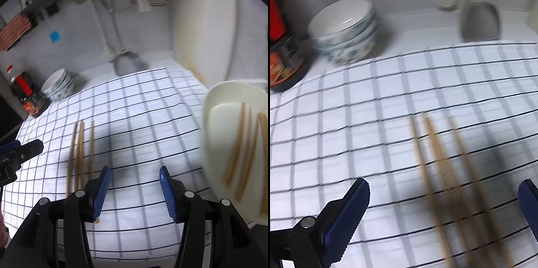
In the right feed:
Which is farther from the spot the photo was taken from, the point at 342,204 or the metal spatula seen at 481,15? The metal spatula seen at 481,15.
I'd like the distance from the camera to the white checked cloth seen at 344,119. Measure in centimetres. Around 29.6 cm.
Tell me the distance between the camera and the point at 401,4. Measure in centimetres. Around 36.6 cm.
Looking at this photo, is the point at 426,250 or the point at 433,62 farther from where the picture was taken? The point at 433,62.
